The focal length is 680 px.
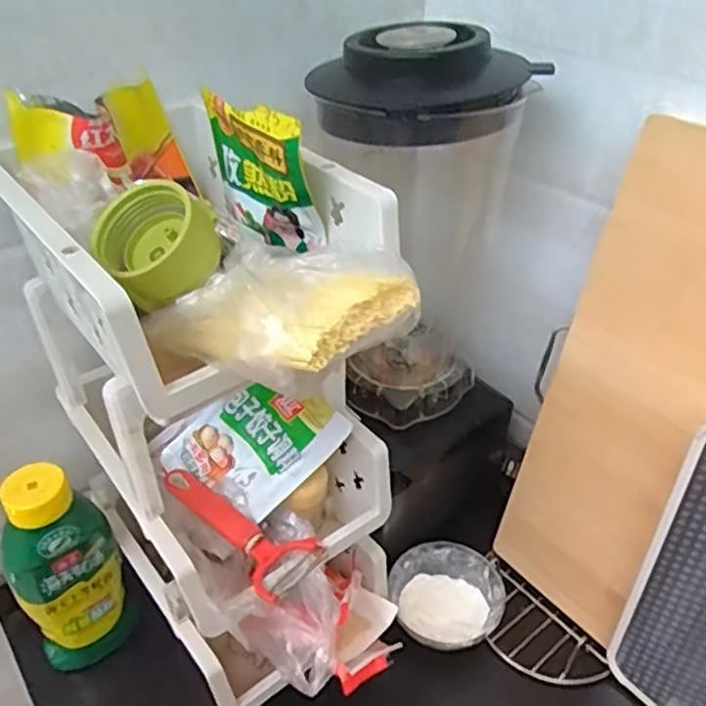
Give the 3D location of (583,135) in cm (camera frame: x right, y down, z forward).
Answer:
(21.6, -20.4, 63.7)

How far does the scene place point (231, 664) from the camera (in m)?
0.682

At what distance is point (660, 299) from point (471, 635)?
0.379 metres

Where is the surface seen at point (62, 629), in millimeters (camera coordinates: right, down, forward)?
(-279, 265, 652)

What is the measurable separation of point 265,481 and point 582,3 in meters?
0.502

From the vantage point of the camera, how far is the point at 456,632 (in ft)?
2.289

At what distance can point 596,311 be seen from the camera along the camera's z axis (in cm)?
62.4

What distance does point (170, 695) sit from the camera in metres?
0.720

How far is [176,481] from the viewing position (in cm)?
61.8

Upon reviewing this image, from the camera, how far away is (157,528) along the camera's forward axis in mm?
514

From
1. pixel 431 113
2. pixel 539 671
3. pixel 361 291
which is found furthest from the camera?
pixel 539 671

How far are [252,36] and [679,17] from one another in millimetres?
359

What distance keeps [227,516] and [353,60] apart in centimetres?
41.0

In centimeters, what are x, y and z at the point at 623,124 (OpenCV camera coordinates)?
(23.9, -20.2, 60.0)

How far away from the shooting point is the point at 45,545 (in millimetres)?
584

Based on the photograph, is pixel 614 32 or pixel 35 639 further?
pixel 35 639

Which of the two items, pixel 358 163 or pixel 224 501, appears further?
pixel 358 163

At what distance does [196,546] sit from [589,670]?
0.431 m

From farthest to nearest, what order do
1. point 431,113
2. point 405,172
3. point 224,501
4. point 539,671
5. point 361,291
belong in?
1. point 405,172
2. point 539,671
3. point 224,501
4. point 431,113
5. point 361,291

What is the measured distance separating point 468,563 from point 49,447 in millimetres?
456

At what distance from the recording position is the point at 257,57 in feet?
2.054

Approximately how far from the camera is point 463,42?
1.871 feet

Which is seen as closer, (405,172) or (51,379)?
(51,379)
